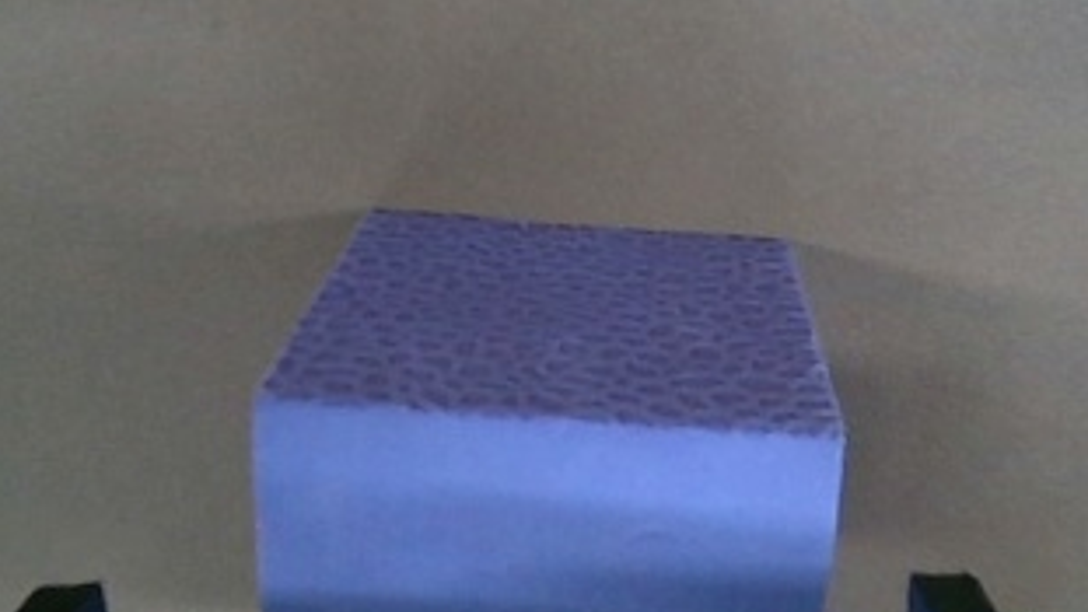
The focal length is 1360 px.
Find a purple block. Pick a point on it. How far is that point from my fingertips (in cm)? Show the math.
Where the fingertips would meet: pixel (510, 603), depth: about 16.4 cm
Purple block: pixel (547, 445), depth: about 13.4 cm
Forward = object depth - fingertip depth = 13.4 - 16.4 = -3.0 cm
Right of the fingertips: about 0.6 cm
Down from the fingertips: about -2.7 cm
Straight-line distance = sqrt(forward^2 + right^2 + down^2) = sqrt((-3.0)^2 + 0.6^2 + (-2.7)^2) = 4.1 cm
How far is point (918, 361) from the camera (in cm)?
19.4
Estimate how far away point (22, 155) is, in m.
0.191
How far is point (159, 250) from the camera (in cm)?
19.4
